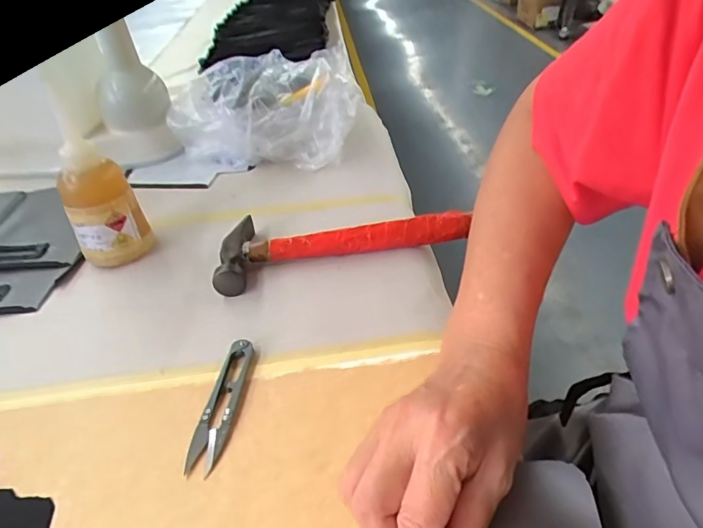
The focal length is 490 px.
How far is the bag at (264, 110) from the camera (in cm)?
64.5
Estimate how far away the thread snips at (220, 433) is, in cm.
34.2
